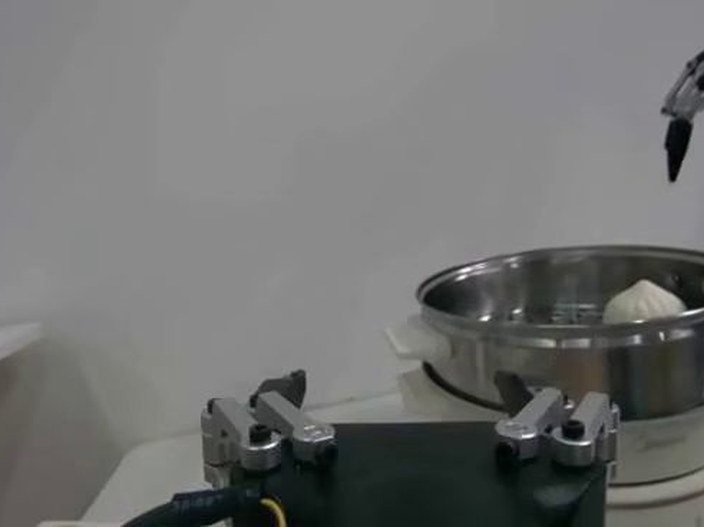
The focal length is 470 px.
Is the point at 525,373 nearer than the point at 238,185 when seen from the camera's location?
Yes

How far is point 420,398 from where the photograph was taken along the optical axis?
0.43 metres

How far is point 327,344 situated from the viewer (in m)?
0.73

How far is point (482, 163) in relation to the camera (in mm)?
705

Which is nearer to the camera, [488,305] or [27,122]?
[488,305]

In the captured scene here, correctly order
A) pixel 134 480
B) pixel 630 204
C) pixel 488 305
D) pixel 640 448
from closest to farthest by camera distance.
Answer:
pixel 640 448
pixel 488 305
pixel 134 480
pixel 630 204

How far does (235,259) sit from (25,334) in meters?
0.28

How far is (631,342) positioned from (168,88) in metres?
0.61

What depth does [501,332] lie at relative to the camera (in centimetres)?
34.5

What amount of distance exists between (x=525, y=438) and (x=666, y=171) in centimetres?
76.8

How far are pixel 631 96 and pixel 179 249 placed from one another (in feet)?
2.37

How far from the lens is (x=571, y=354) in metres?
0.32

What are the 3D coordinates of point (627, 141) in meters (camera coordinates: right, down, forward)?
(0.438, -0.195, 0.725)

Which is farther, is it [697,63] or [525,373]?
[697,63]

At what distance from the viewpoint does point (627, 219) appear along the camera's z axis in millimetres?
750

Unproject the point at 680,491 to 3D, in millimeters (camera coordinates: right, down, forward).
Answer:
(245, 170, 334)

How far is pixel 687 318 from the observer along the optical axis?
0.30 meters

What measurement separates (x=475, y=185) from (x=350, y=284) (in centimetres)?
24.2

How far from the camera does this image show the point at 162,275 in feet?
2.24

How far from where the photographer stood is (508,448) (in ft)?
0.53

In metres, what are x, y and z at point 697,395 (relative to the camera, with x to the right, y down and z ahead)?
(0.247, 0.095, 0.320)

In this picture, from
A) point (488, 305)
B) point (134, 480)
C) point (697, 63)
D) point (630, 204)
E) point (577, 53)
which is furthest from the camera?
point (630, 204)

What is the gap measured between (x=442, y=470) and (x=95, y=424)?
2.335ft
